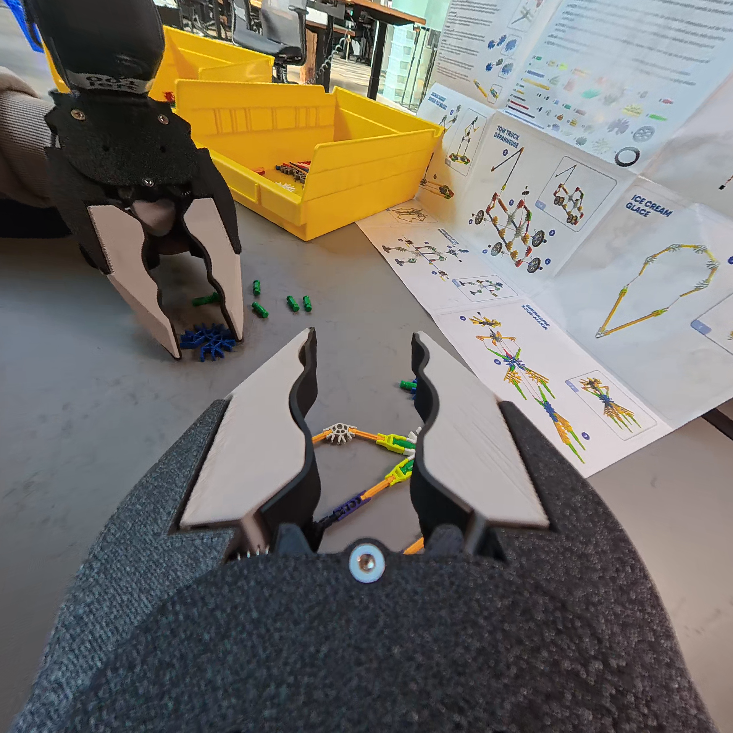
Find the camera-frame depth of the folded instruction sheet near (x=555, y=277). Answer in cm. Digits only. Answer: 35.3
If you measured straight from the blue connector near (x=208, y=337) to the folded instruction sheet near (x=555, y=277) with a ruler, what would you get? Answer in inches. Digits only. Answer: 14.5
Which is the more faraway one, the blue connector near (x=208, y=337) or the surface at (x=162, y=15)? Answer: surface at (x=162, y=15)
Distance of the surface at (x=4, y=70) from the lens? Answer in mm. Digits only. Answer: 210
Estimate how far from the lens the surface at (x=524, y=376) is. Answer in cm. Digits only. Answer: 28.2
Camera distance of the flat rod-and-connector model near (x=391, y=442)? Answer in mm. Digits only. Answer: 204
